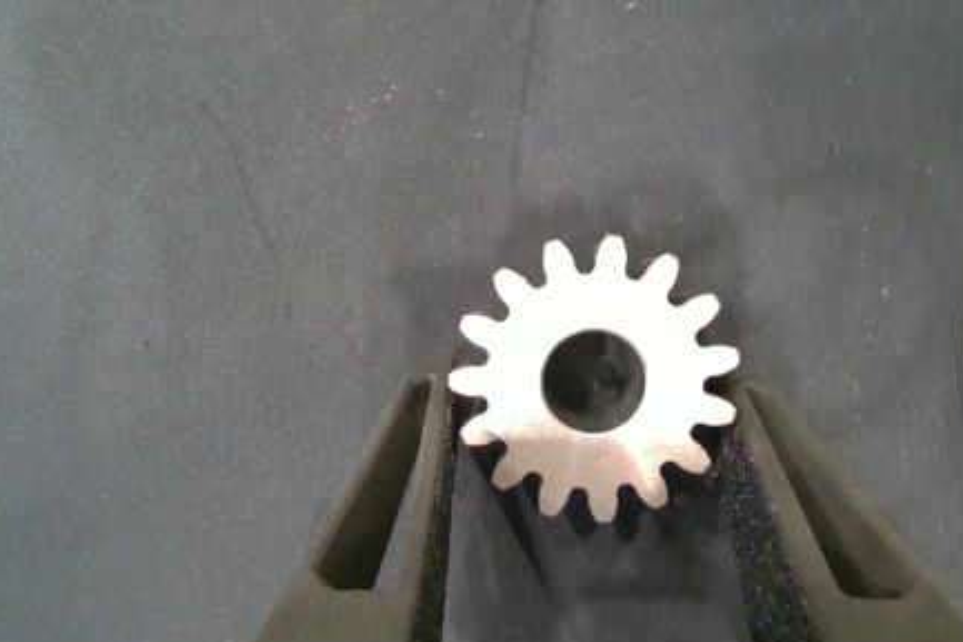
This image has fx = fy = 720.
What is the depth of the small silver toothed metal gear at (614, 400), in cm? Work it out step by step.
Real size ≈ 4.1 cm
Edge pixels: (494, 280), (681, 467)
Size in pixels = √((681 − 494)² + (467 − 280)²) = 264 px
Distance from the camera = focal length × real size ÷ size in pixels = 720 × 4.1 ÷ 264 = 11.2 cm
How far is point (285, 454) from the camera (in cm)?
13.3
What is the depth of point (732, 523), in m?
0.11
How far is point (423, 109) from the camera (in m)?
0.12
